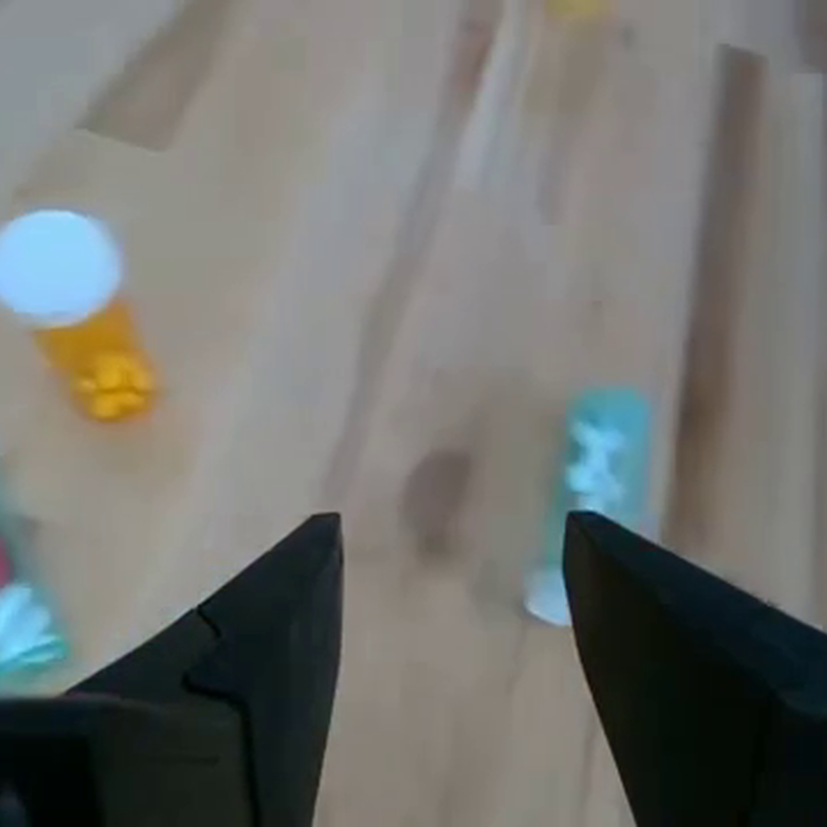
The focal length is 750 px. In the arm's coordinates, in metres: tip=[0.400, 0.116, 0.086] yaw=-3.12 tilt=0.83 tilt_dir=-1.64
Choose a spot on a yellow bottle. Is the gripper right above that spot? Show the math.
Yellow bottle: pixel (51, 256)
Where the gripper would land: (405, 649)
Gap right in the image ≈ -0.081 m
Gap up in the image ≈ 0.068 m
Image right, in the arm's axes = (cos(yaw), sin(yaw)) = (cos(-3.12), sin(-3.12)) = (-1.000, -0.022)
Image up, in the arm's axes = (-sin(yaw), cos(yaw)) = (0.022, -1.000)
Move = gap right × image right + gap up × image up = -0.081 × (-1.000, -0.022) + 0.068 × (0.022, -1.000) = (0.082, -0.066) m
New position = tip + move = (0.400, 0.116) + (0.082, -0.066) = (0.482, 0.050) m
Length of the move = √(0.082² + (-0.066)²) = 0.105 m
Lined up (within 0.02 m)? 0.105 ≥ 0.02, so no
